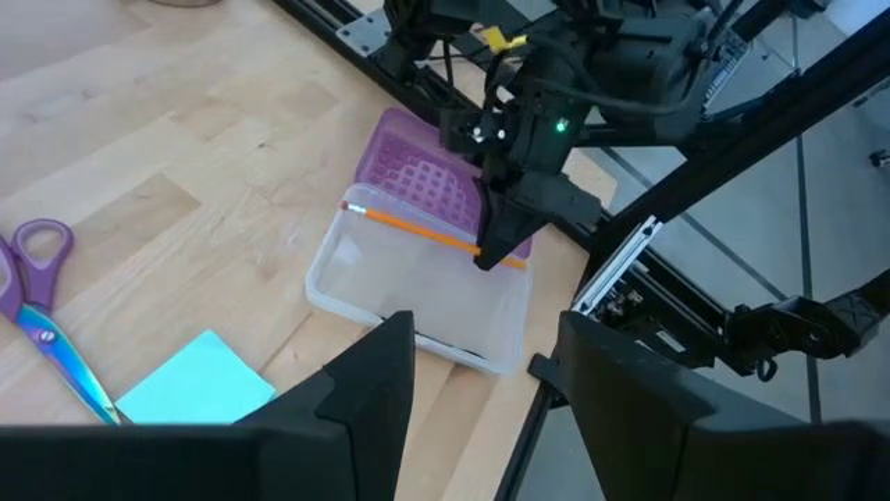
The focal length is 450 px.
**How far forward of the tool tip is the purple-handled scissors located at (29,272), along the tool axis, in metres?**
Approximately 0.203m.

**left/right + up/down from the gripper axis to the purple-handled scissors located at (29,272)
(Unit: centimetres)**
To line the gripper up with the purple-handled scissors located at (29,272) in its own frame, it should move 31.6cm left and 6.7cm down.

